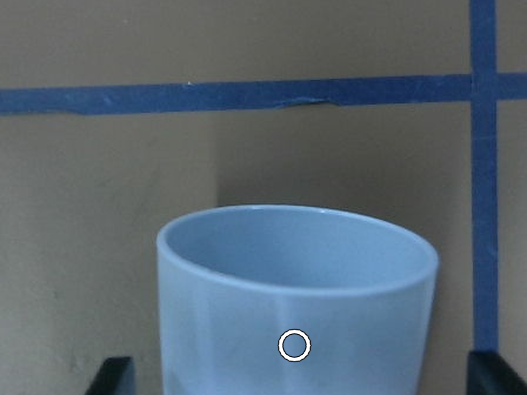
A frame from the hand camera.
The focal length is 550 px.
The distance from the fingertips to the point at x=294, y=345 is 0.020 m.
